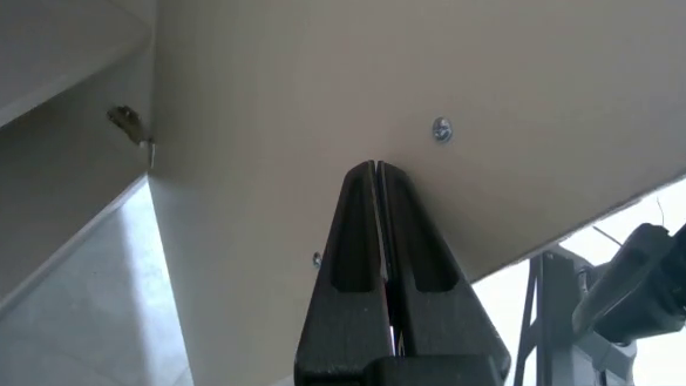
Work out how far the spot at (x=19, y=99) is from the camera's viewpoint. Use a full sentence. The distance between the lens and the spot at (x=19, y=99) is 12.3 inches.
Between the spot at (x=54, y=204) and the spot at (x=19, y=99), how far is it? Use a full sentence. In the real scene, the spot at (x=19, y=99) and the spot at (x=54, y=204) are separated by 10.8 inches, point to point.
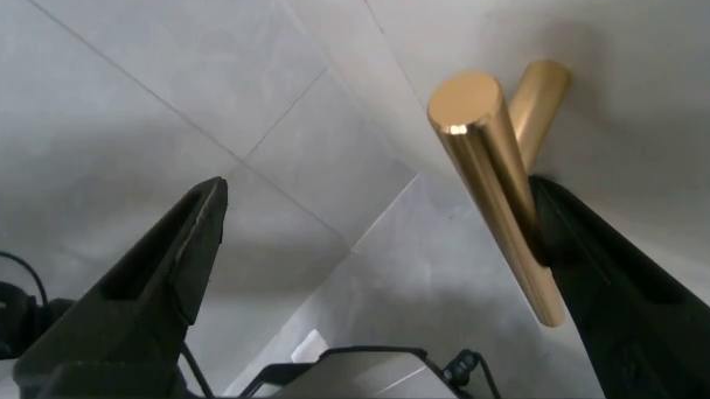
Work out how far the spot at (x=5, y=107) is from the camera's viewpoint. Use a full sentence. The distance between the lens and the spot at (x=5, y=107) is 16.8 inches.
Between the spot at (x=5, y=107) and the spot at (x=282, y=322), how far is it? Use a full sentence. In the real scene, the spot at (x=282, y=322) and the spot at (x=5, y=107) are separated by 26.2 inches, point to point.
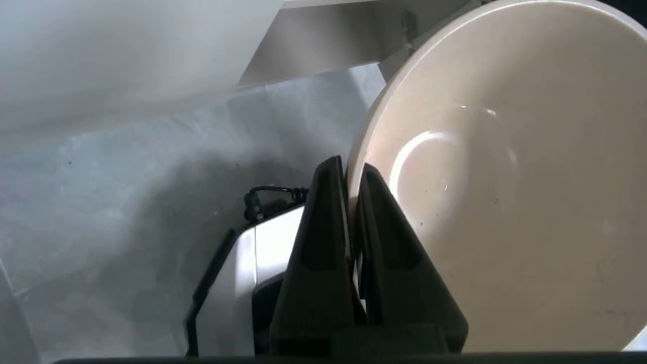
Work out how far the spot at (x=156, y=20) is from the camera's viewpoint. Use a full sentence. The distance between the lens and the spot at (x=156, y=20) is 9.5 inches.
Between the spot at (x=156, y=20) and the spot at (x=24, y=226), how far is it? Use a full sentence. In the real scene, the spot at (x=24, y=226) and the spot at (x=156, y=20) are separated by 21.2 inches, point to point.
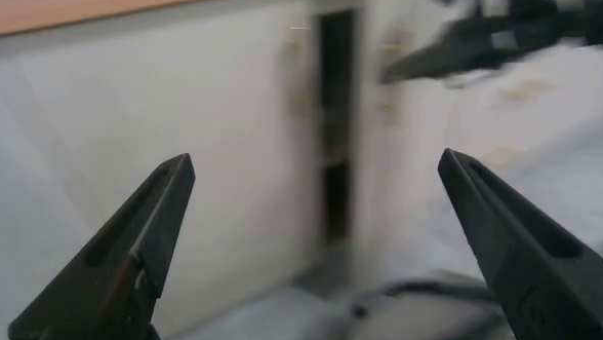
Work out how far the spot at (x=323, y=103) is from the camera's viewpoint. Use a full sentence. The distance between the lens and the spot at (x=323, y=103) is 21.7 inches.
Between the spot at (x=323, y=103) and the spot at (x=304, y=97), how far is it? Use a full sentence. In the real scene, the spot at (x=304, y=97) and the spot at (x=323, y=103) are separated by 1.7 inches, point to point.
